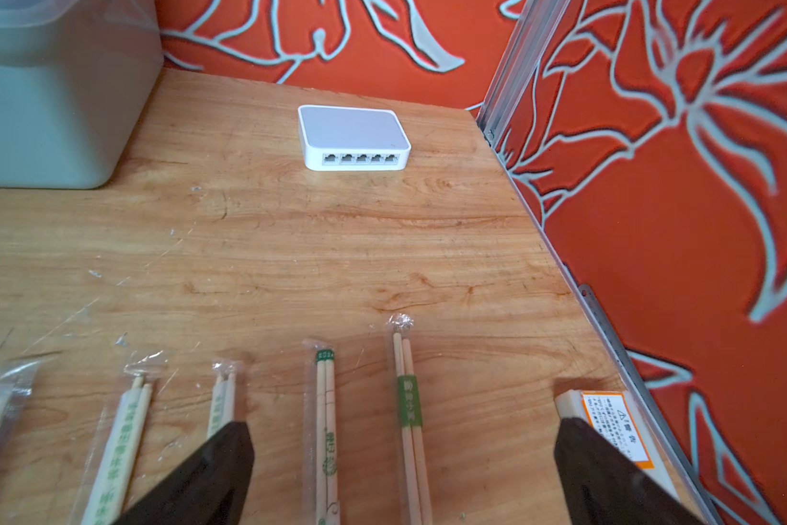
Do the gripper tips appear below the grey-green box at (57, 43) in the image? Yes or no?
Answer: Yes.
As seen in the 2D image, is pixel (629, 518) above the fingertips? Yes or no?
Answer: No.
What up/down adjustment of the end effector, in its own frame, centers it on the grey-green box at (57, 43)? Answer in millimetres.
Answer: The gripper's vertical error to the grey-green box at (57, 43), expressed in its own frame, is 104 mm up.
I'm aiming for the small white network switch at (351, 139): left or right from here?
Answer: Looks like left.
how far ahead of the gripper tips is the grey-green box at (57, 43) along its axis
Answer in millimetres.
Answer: The grey-green box at (57, 43) is 129 mm ahead.
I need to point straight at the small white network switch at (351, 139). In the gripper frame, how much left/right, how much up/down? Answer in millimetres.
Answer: The gripper should go 54 mm to the left and 41 mm up.
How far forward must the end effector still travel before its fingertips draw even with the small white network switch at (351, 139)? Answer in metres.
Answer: About 0.260 m, forward only.
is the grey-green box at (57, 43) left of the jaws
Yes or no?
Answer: Yes
